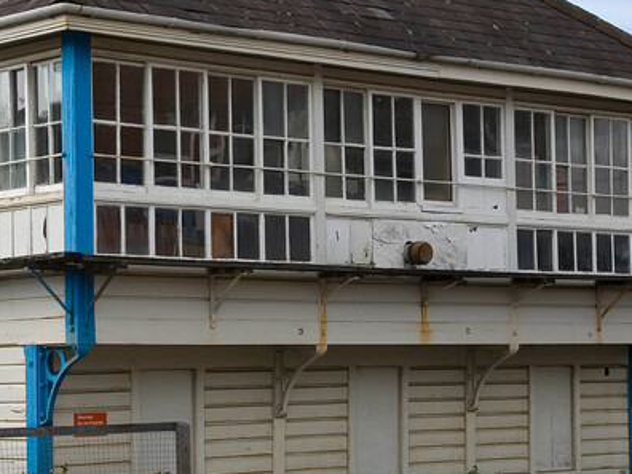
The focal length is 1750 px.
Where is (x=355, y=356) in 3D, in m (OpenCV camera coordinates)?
(0.41, 1.27, 18.60)

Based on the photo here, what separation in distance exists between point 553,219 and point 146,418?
564 cm

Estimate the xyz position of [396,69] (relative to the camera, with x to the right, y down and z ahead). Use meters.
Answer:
(0.83, -1.72, 18.03)

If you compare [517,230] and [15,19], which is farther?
[517,230]

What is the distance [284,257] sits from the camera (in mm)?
17329

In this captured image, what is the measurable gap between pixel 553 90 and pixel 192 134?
4778mm

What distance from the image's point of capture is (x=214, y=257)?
16666 mm

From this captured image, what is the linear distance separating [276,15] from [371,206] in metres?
2.22

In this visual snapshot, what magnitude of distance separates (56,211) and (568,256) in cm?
667

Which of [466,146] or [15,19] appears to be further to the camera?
[466,146]

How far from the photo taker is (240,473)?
17485mm

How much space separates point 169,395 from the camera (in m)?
17.0

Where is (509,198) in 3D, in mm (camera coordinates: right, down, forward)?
(2139, -423, 19440)

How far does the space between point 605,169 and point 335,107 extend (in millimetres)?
4014

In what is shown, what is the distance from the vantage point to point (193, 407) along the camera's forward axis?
56.3 feet

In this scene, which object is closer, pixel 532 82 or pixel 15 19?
pixel 15 19

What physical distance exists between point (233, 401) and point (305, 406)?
3.30 ft

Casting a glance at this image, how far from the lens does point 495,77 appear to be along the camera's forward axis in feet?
62.4

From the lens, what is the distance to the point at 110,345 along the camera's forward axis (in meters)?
16.1

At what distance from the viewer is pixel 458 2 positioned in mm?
20346

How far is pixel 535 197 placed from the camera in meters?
19.8
